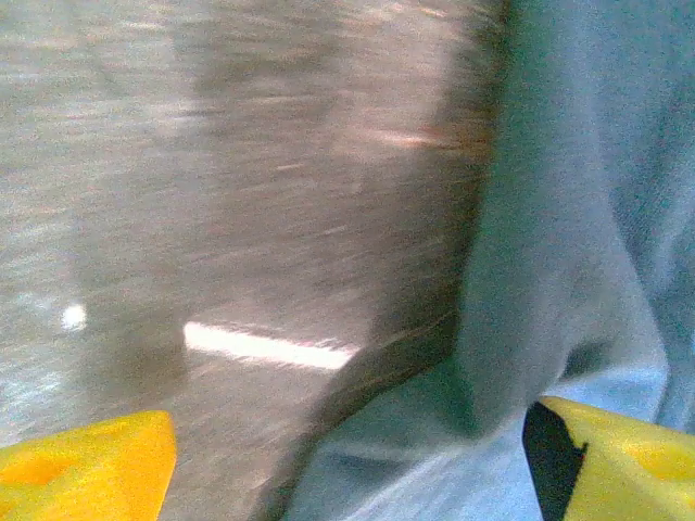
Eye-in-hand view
3D dist the spot at pixel (x=358, y=52) to the spot at pixel (x=117, y=457) (millimeters): 83
the spot at pixel (x=608, y=428) z distance from camera (millimeters): 74
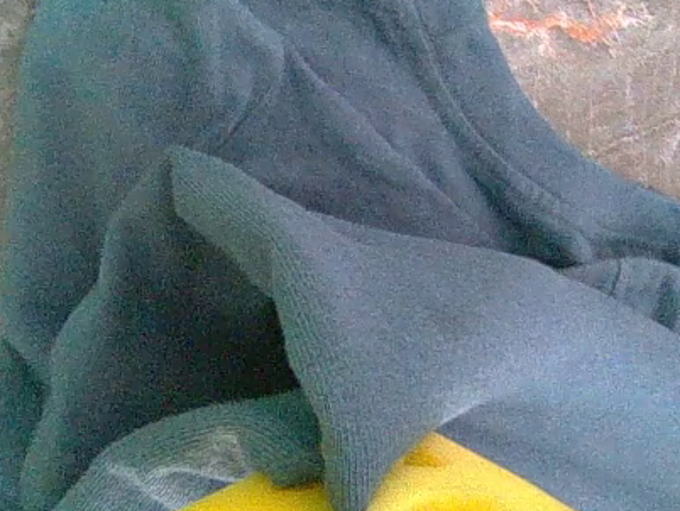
3D dist the spot at pixel (x=85, y=127) to the spot at pixel (x=499, y=217) (millimeters): 136
the spot at pixel (x=21, y=418) z distance from camera (millimeters): 164
